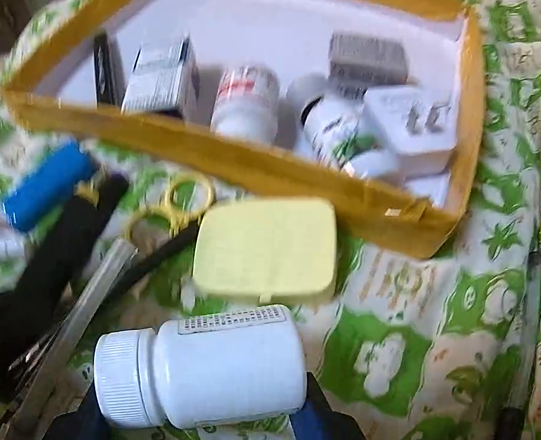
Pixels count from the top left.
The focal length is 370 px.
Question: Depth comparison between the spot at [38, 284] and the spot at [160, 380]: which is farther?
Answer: the spot at [38, 284]

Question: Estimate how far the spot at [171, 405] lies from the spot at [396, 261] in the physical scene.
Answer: around 4.7 inches

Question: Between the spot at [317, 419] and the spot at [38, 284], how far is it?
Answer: around 5.6 inches

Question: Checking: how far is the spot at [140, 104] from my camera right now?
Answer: around 7.3 inches

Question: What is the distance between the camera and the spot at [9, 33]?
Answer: around 58.7 inches

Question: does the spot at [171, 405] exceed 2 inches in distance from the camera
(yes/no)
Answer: yes

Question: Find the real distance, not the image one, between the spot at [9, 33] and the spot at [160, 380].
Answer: around 89.2 inches

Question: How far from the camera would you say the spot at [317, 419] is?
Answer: around 3.2 inches

